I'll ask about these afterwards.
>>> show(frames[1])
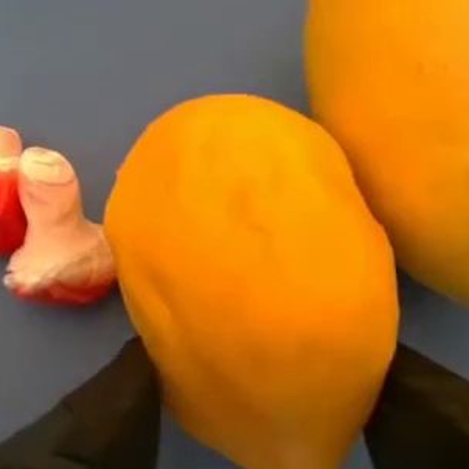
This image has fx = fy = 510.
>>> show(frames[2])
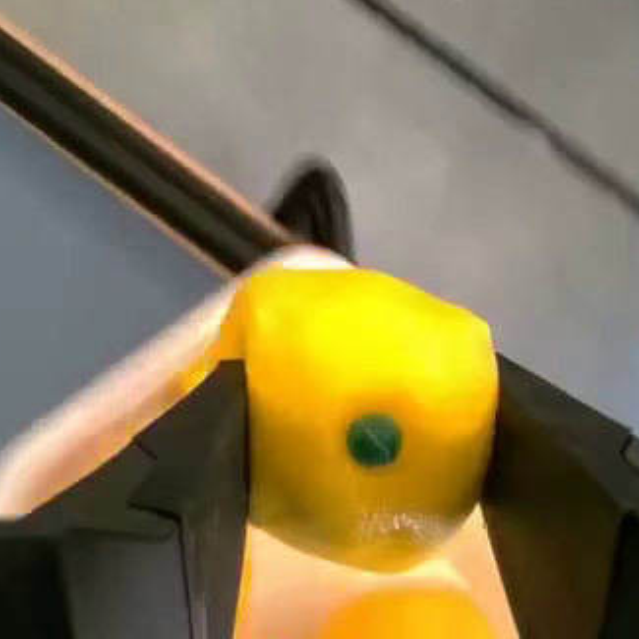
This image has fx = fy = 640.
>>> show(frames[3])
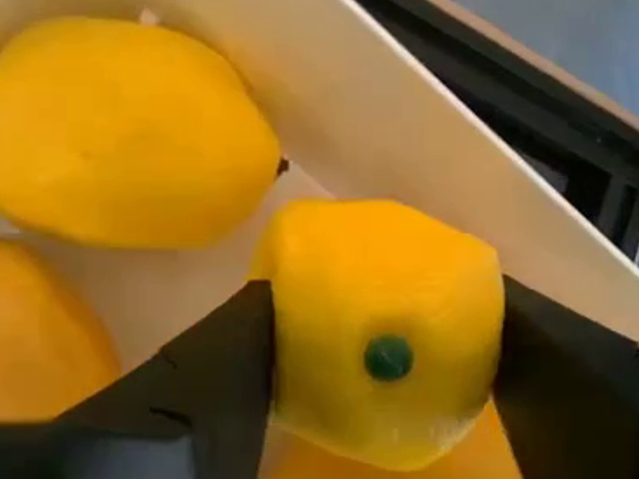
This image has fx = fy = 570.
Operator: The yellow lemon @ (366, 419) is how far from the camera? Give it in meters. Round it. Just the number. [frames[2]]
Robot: 0.08
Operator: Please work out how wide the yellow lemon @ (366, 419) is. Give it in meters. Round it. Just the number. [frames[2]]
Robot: 0.03
